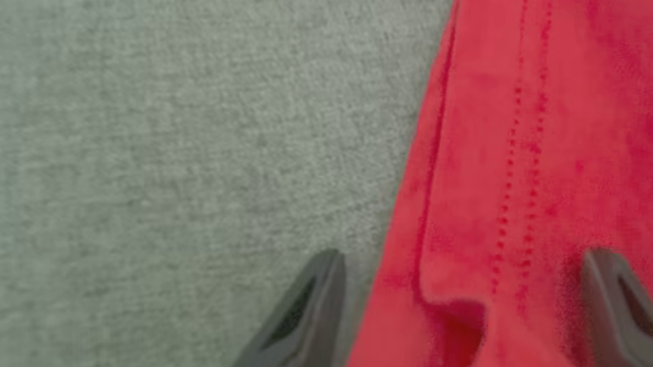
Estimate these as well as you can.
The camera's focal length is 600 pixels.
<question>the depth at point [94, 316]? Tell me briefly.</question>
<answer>Point [94, 316] lies at roughly 0.107 metres from the camera.</answer>
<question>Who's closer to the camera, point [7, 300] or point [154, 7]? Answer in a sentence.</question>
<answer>For point [7, 300] versus point [154, 7], closer to the camera is point [7, 300].</answer>
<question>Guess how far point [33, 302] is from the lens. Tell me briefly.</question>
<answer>The scene depth at point [33, 302] is 0.109 metres.</answer>
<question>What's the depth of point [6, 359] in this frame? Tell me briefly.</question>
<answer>In camera coordinates, point [6, 359] has a depth of 0.104 metres.</answer>
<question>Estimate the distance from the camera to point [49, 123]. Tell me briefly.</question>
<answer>The camera sees point [49, 123] at a depth of 0.125 metres.</answer>
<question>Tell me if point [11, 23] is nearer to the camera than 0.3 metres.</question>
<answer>Yes.</answer>
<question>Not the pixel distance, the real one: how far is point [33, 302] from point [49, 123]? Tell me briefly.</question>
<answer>Going straight from point [33, 302] to point [49, 123] covers 0.035 metres.</answer>
